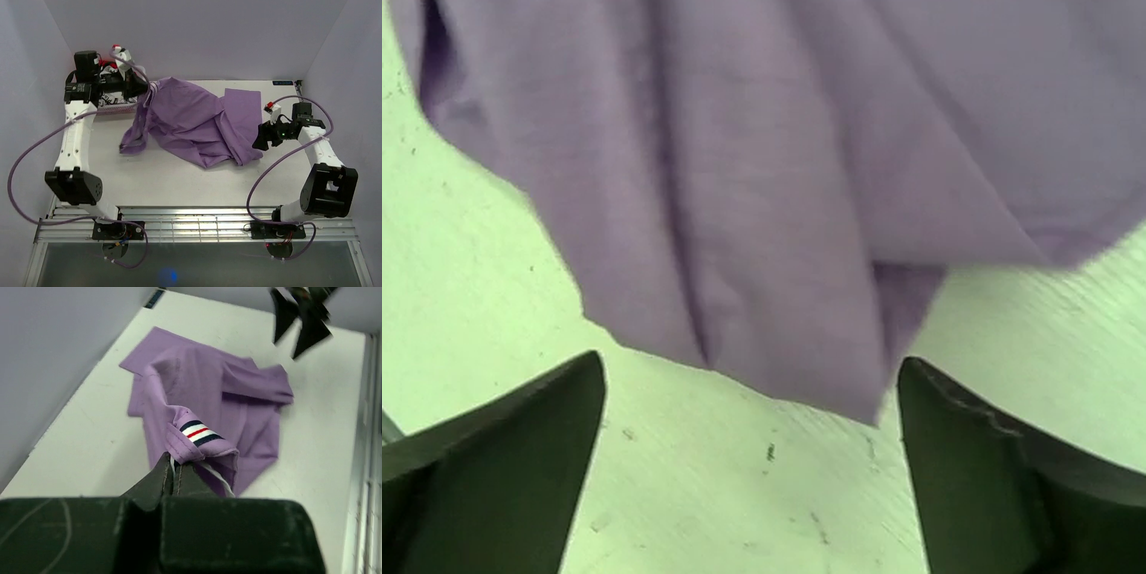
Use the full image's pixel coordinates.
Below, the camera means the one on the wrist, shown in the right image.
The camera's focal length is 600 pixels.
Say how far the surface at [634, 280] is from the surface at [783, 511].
12.7cm

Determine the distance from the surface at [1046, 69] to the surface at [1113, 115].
3.0cm

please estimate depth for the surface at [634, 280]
23.0cm

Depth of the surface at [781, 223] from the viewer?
21.8cm

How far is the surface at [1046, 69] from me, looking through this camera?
21.9cm

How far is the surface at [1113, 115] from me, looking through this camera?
21.6cm

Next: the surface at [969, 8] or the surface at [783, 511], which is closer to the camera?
the surface at [969, 8]

